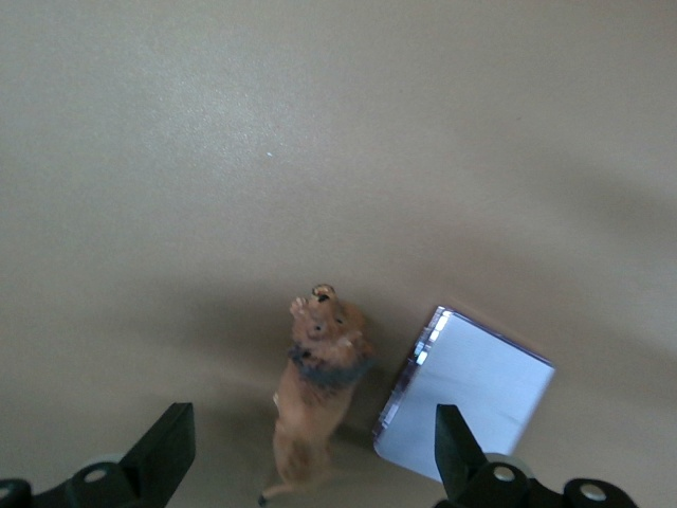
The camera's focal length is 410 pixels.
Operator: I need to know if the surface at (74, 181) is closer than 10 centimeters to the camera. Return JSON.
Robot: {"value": false}
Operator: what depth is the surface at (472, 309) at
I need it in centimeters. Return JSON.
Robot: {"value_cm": 23.0}
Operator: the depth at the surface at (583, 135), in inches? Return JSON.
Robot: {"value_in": 9.0}
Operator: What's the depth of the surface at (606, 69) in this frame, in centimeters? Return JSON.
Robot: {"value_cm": 22.6}
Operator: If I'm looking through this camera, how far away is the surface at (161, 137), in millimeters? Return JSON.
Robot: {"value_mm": 198}
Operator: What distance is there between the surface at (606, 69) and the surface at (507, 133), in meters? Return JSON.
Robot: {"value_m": 0.069}
